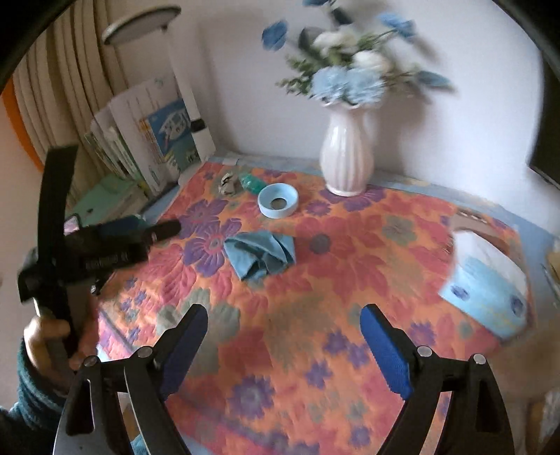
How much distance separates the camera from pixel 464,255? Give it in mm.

189 millimetres

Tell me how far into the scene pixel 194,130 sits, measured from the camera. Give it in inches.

17.5 inches

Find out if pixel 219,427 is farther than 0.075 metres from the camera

Yes

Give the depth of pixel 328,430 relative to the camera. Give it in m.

0.152 metres

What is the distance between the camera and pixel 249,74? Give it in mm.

354 millimetres

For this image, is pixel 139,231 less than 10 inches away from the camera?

Yes

